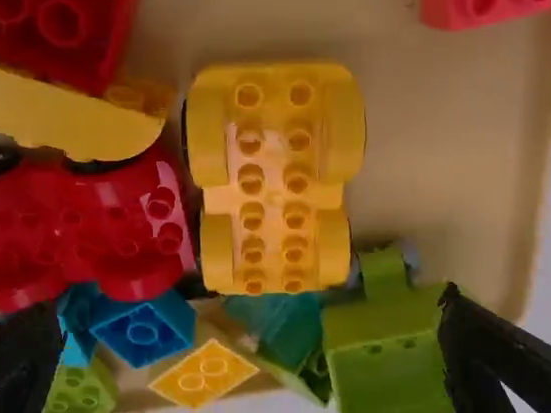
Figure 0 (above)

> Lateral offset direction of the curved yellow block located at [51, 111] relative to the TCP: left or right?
Confirmed: left.
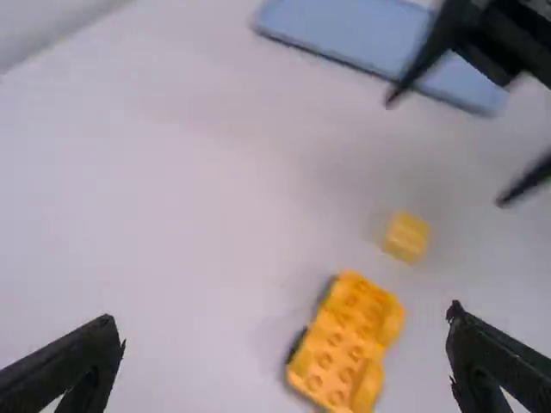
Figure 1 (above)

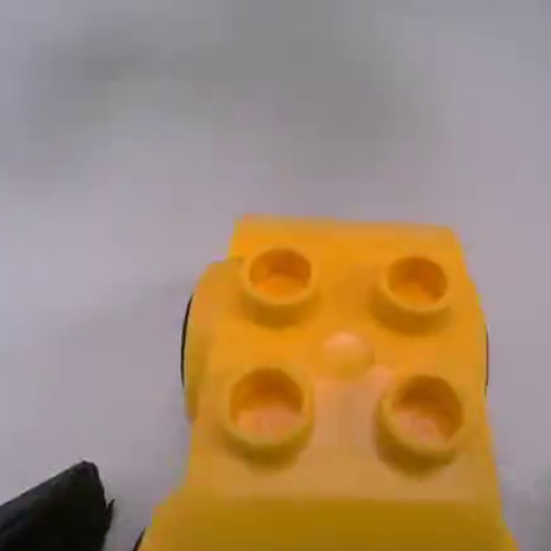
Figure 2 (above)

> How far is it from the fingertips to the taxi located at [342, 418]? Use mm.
It measures 35 mm.
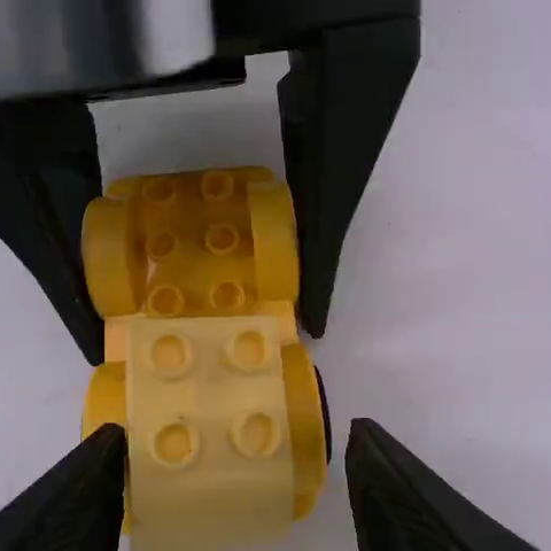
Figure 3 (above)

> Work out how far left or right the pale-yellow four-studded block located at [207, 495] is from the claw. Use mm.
Estimate: 6 mm left.
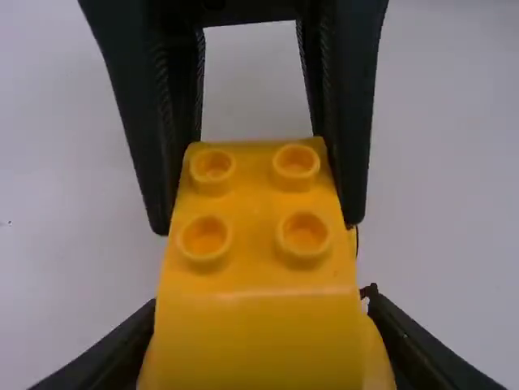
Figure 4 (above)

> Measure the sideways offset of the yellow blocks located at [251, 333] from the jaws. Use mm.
That's 3 mm left.
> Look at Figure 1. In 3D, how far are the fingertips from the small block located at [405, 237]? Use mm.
234 mm, roughly.
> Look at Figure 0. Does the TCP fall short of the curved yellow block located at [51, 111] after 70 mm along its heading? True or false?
false
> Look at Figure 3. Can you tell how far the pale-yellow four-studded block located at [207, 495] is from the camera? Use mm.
Estimated at 87 mm.
